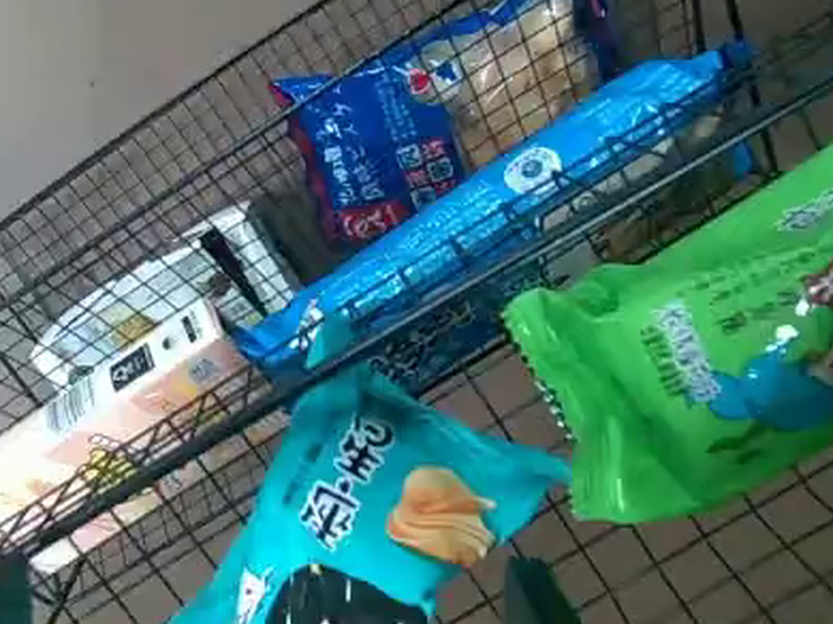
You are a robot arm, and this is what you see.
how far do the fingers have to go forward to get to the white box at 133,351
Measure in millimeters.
198mm
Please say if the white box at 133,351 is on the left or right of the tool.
left
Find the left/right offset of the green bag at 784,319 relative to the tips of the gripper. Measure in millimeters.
right 88mm
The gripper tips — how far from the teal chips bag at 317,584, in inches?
0.4in
